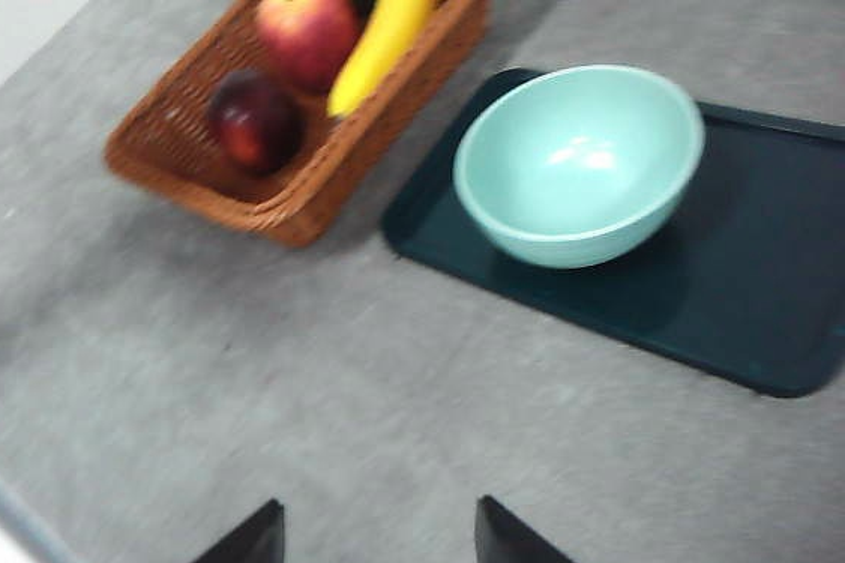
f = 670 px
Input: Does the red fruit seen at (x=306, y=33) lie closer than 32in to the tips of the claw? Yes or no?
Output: yes
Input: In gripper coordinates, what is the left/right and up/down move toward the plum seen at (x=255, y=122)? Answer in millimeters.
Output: Go 82mm left and 55mm up.
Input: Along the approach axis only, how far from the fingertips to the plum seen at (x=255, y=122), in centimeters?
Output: Estimated 38.4cm.
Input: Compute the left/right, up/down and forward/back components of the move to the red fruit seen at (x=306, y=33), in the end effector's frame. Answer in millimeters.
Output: Shift 49mm left, 112mm up and 425mm forward.
